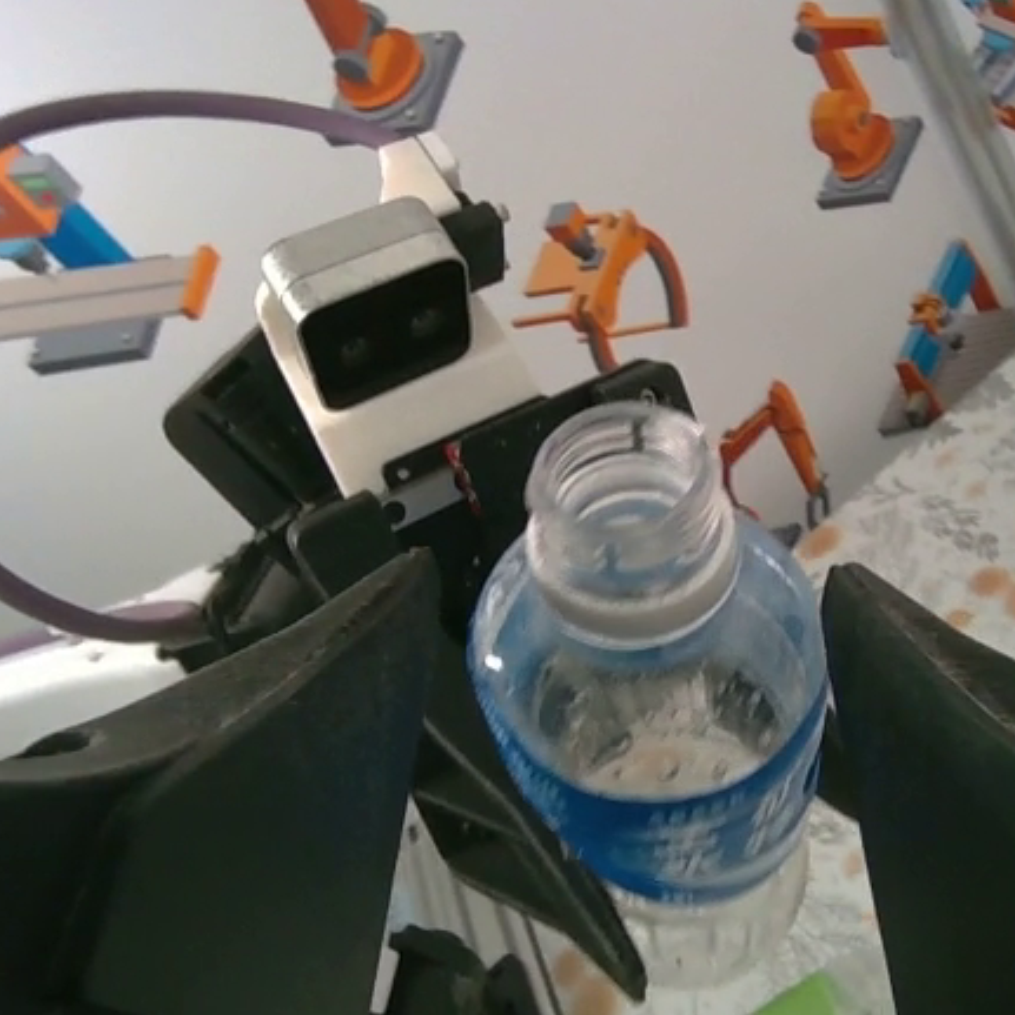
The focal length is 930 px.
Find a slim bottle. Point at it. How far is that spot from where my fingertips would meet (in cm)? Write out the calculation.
Where the fingertips would meet: at (629, 579), depth ≈ 14.9 cm
Slim bottle: at (644, 641), depth ≈ 13.9 cm
Ahead = object depth − fingertip depth = 13.9 − 14.9 = -1.0 cm
Right of the fingertips ≈ 0.2 cm
Down from the fingertips ≈ 0.8 cm
Straight-line distance = √(ahead² + right² + down²) = √((-1.0)² + 0.2² + 0.8²) = 1.3 cm
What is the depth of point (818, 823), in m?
0.612
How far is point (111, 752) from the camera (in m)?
0.071
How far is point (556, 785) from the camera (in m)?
0.149
